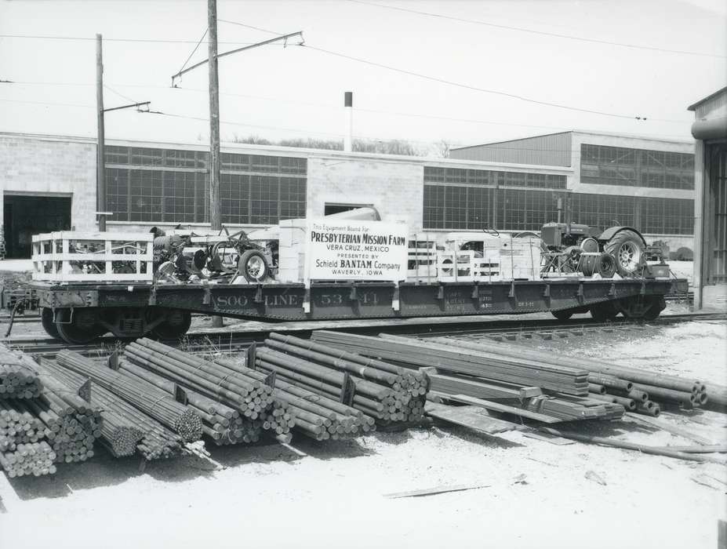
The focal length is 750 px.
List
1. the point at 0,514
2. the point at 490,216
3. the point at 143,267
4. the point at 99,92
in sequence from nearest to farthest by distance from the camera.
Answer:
1. the point at 0,514
2. the point at 143,267
3. the point at 99,92
4. the point at 490,216

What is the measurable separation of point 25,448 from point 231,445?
6.90ft

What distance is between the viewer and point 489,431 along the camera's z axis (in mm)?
7539

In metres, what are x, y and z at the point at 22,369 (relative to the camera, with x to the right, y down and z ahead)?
(-2.97, 0.83, 6.49)

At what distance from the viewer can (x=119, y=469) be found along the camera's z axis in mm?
6738

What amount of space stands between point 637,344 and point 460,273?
12.9 feet

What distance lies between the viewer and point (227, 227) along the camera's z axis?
36.4 metres

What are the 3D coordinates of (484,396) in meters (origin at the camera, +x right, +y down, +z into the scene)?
(1.41, 1.42, 8.73)

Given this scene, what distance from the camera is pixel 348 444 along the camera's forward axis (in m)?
7.84

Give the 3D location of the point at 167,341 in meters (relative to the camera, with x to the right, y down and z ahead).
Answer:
(-3.59, 1.23, 13.68)

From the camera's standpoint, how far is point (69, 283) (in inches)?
487

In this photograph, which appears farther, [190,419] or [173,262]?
[173,262]

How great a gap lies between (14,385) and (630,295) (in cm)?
1593

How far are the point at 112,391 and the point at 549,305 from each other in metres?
11.7

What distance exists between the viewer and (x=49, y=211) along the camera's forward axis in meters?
40.0

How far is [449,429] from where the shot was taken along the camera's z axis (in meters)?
8.34

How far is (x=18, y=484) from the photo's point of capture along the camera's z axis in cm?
627

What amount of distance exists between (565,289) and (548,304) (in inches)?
26.0

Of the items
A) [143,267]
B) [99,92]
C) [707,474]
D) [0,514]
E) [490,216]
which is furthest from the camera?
[490,216]

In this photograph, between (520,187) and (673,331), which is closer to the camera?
(673,331)

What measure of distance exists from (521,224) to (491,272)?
2995cm

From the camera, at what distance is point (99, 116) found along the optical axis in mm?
23516

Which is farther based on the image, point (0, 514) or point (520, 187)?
point (520, 187)
